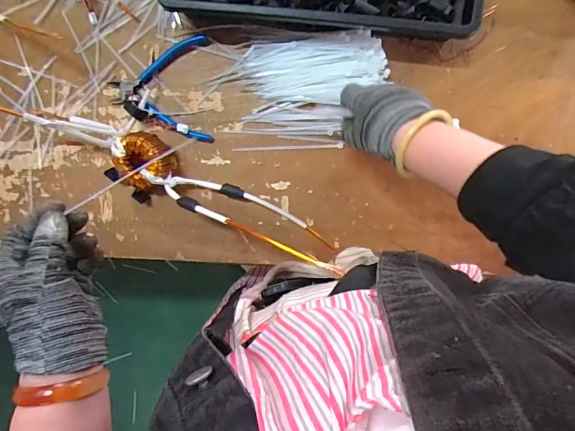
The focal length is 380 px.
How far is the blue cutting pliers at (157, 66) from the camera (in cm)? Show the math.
Edges: (197, 34), (197, 141)
Real size across the line of sight ≈ 14.1 cm
Size in pixels = 141 - 34 = 107 px
Depth = focal length · real size / size in pixels = 380 · 14.1 / 107 = 50.1 cm
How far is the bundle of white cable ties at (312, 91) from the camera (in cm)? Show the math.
Edges: (214, 83), (387, 58)
Real size across the line of sight ≈ 22.6 cm
Size in pixels = √((387 - 214)² + (83 - 58)²) = 175 px
Depth = focal length · real size / size in pixels = 380 · 22.6 / 175 = 49.1 cm
